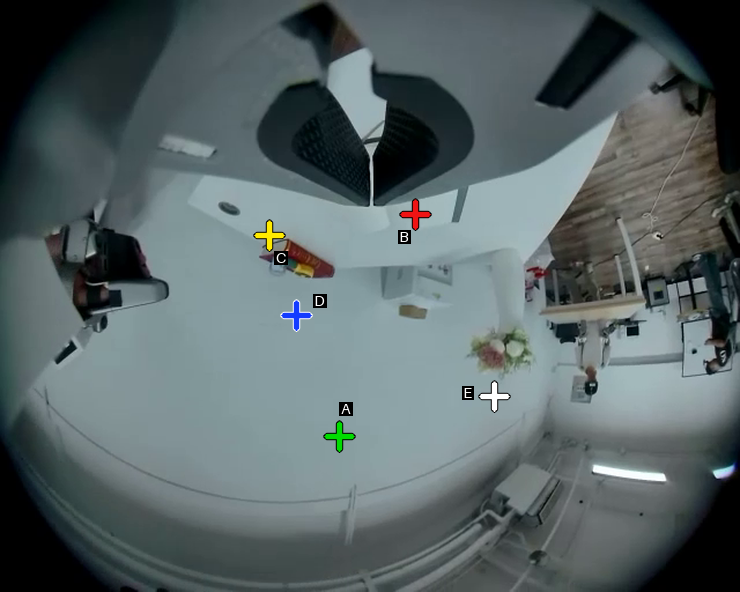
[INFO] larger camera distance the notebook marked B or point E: point E
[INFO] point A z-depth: 33in
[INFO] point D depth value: 33in
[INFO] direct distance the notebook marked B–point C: 19in
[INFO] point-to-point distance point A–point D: 29in
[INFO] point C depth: 22in
